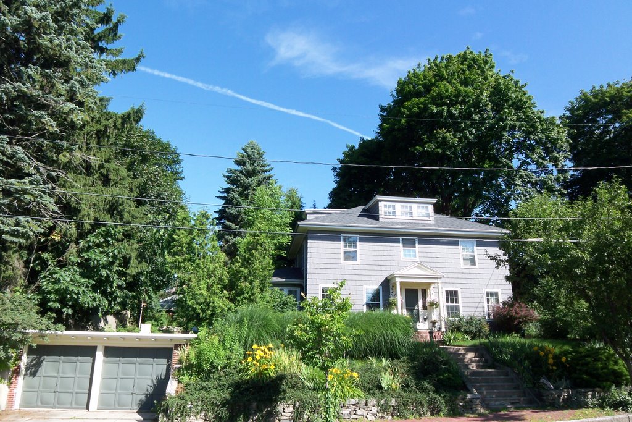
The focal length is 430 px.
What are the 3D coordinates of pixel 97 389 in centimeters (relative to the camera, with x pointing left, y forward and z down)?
(771, 1512, 630)

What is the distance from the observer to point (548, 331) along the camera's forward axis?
1856 centimetres

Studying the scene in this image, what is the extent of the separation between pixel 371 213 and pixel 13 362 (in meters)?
17.8

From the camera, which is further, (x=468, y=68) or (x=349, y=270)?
(x=468, y=68)

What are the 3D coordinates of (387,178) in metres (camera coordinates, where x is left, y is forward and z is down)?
(-6.02, 36.16, -2.76)

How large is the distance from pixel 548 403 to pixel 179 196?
1008 inches

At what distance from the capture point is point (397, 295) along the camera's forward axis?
21.4 meters

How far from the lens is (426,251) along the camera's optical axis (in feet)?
75.5

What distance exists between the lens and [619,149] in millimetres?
31516

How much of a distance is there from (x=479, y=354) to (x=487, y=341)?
1.10 meters

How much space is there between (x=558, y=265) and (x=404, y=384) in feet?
19.9

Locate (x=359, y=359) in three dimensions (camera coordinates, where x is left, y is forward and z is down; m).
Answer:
(-1.56, 15.34, 5.31)

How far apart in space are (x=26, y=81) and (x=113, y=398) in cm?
1170

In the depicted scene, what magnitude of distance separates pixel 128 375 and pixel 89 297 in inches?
134

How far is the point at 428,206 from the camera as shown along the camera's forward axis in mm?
24422

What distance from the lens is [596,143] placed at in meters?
32.8

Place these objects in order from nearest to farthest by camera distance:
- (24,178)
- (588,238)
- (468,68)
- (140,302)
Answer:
(588,238)
(24,178)
(140,302)
(468,68)

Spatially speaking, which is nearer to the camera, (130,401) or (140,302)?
(130,401)

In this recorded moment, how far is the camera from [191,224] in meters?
21.2

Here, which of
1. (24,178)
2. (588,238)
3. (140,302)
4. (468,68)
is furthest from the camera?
(468,68)

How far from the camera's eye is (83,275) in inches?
660

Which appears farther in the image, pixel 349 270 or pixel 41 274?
pixel 349 270

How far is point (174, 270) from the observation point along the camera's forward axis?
64.9 ft
